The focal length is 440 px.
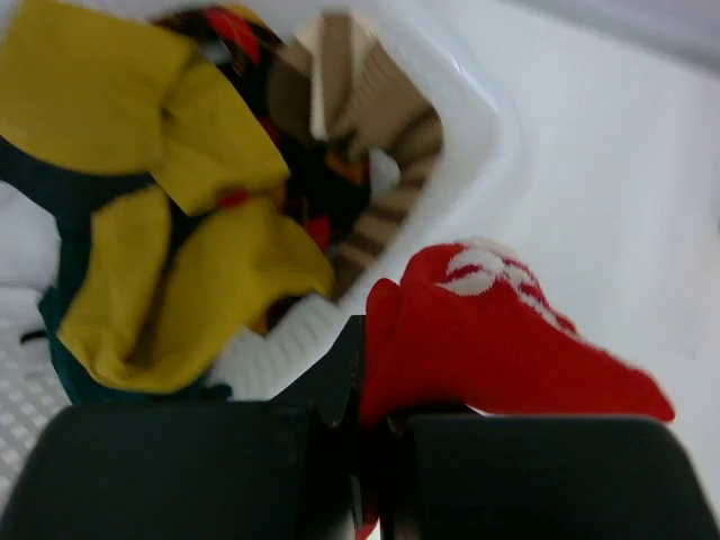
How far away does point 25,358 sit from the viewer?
274 mm

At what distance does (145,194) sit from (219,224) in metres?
0.043

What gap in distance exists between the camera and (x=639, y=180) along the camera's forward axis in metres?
0.364

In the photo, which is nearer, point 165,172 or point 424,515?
point 424,515

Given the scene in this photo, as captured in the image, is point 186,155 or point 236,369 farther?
point 236,369

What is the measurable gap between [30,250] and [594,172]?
1.384 feet

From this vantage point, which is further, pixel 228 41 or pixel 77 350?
pixel 228 41

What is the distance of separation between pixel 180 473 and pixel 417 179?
0.262 meters

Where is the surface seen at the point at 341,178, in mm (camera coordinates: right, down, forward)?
(-17, -66, 316)

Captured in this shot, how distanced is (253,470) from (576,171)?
0.387 meters

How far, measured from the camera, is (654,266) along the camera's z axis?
35.6cm

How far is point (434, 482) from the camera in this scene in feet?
0.103

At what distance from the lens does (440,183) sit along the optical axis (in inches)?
10.30

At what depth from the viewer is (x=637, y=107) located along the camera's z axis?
37.2 centimetres

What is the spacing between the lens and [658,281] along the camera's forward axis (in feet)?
1.164

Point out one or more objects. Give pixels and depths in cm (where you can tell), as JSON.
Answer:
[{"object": "red sock", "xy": [495, 339]}, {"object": "brown-striped sock", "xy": [383, 124], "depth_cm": 28.5}, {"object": "white basket", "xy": [473, 145], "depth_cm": 25.6}]

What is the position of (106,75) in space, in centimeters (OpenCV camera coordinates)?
(-14.3, -10.8, 24.0)

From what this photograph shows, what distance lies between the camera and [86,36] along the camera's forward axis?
0.237 m
